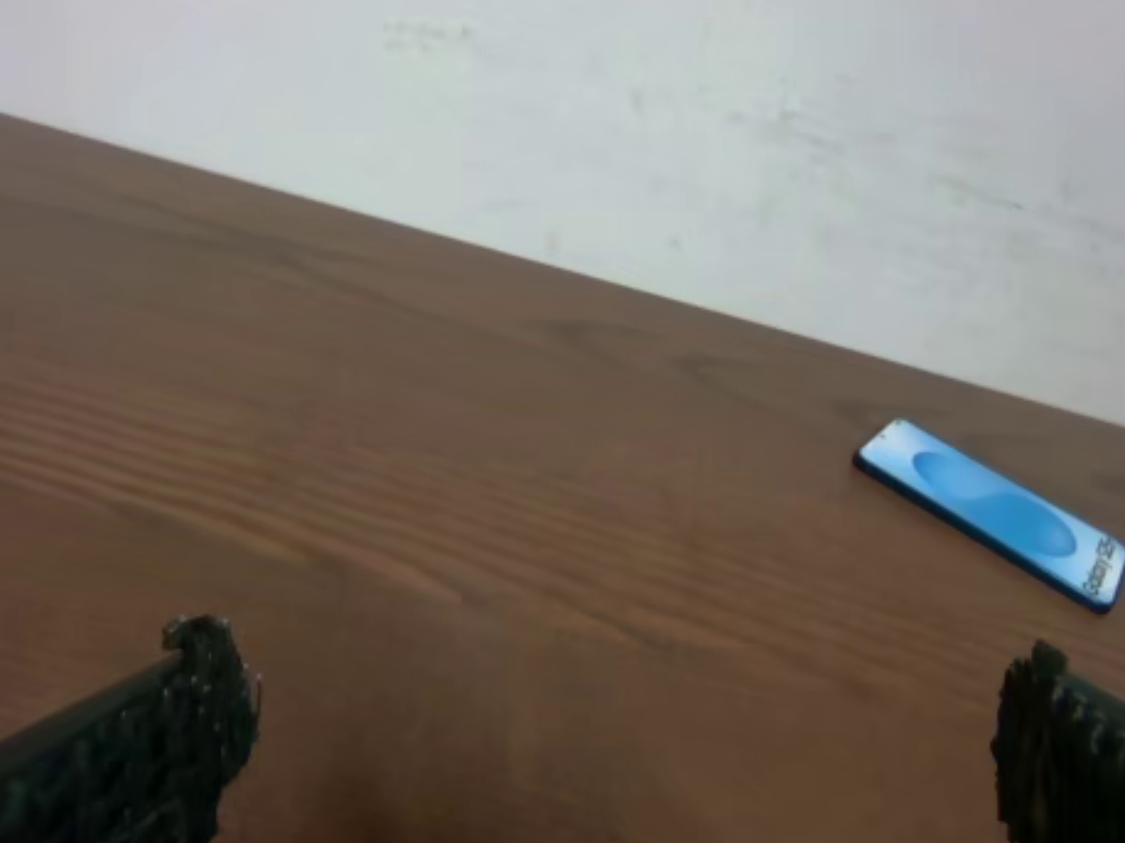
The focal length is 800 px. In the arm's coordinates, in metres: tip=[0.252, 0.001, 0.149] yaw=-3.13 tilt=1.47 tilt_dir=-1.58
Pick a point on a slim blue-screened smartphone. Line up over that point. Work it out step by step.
Slim blue-screened smartphone: pixel (1074, 556)
Spot straight below the gripper: below the picture
Gap right in the picture ≈ 0.301 m
Gap up in the picture ≈ 0.276 m
Picture right, in the arm's axes = (cos(yaw), sin(yaw)) = (cos(-3.13), sin(-3.13)) = (-1.000, -0.012)
Picture up, in the arm's axes = (-sin(yaw), cos(yaw)) = (0.012, -1.000)
Move = gap right * picture right + gap up * picture up = 0.301 * (-1.000, -0.012) + 0.276 * (0.012, -1.000) = (-0.298, -0.280) m
Target = tip + move = (0.252, 0.001) + (-0.298, -0.280) = (-0.046, -0.279) m
Distance to move = sqrt((-0.298)^2 + (-0.280)^2) = 0.409 m
Lined up already (within 0.02 m)? 0.409 >= 0.02, so no
